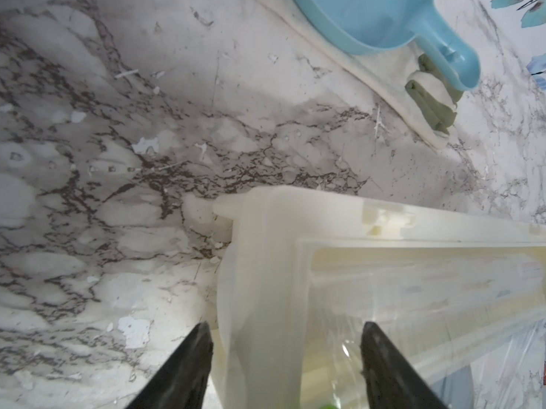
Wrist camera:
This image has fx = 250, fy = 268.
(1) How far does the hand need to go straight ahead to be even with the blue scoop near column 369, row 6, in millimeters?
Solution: Approx. 189 mm
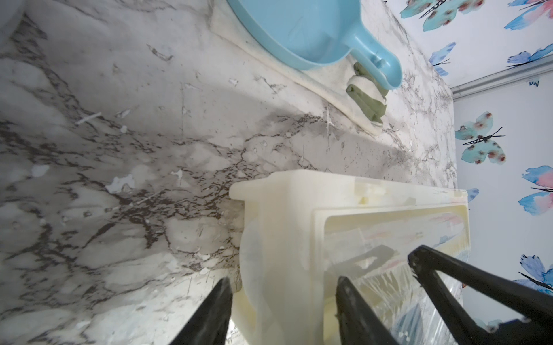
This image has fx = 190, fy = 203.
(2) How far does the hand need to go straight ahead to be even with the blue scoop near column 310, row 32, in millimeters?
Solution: Approx. 169 mm
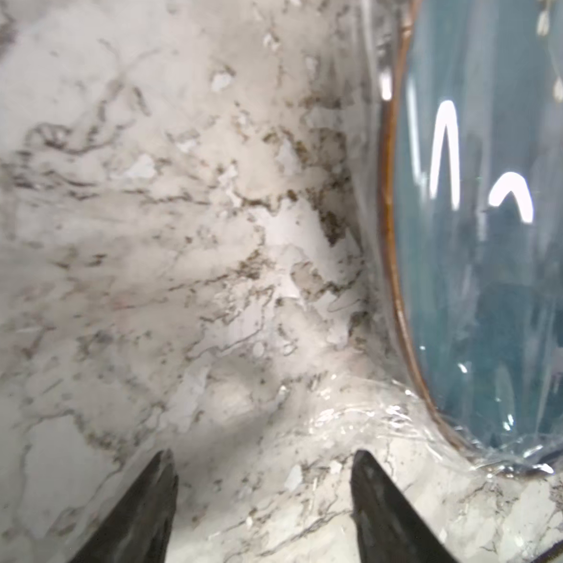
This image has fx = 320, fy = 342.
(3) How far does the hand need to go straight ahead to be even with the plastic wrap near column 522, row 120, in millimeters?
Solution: Approx. 66 mm
